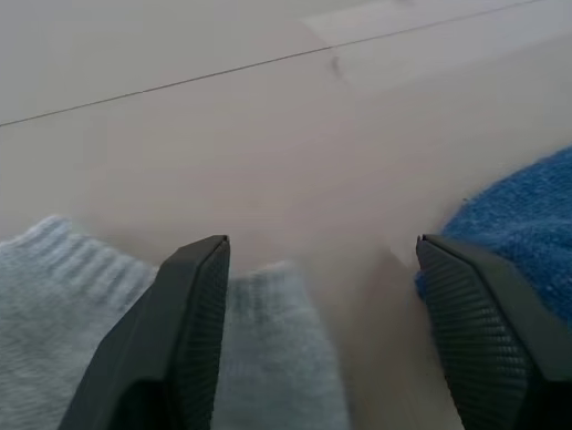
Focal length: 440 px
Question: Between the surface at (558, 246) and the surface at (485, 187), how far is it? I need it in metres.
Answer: 0.03 m

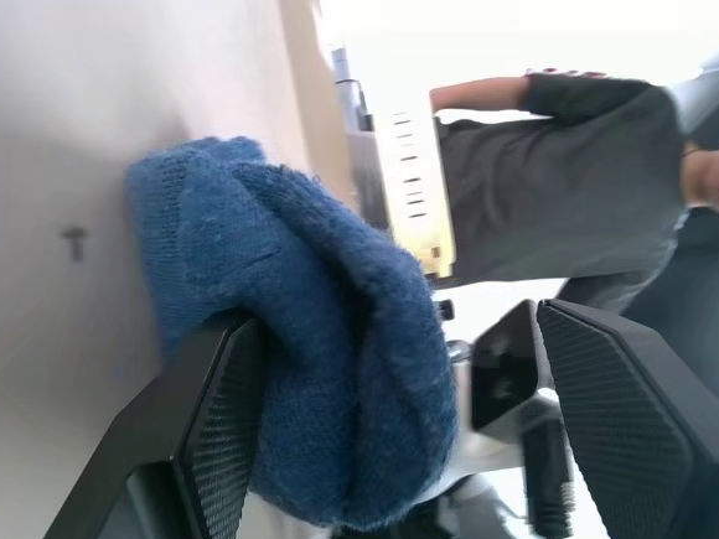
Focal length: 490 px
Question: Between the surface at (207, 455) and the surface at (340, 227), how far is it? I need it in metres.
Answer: 0.05 m

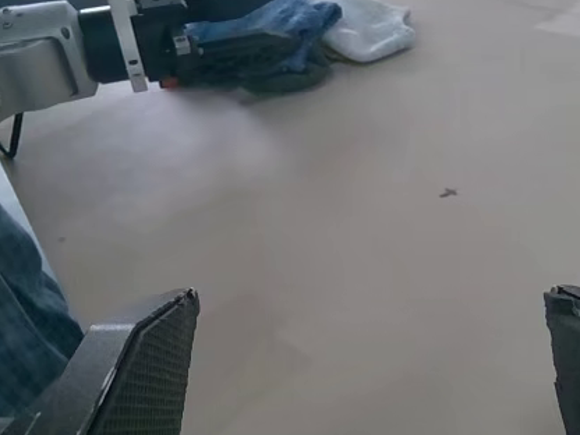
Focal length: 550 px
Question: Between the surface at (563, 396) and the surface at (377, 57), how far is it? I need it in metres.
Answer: 0.35 m

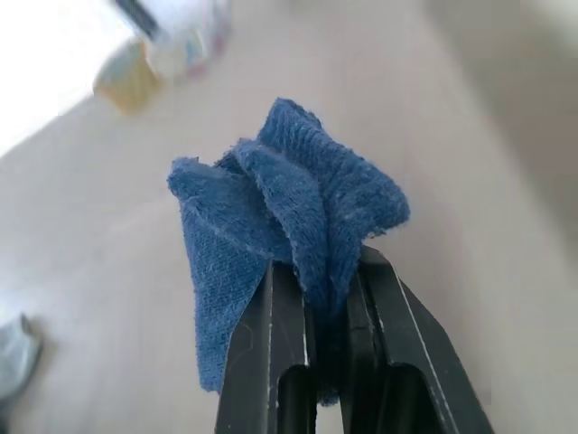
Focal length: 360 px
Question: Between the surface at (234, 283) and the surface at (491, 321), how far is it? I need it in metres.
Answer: 0.13 m

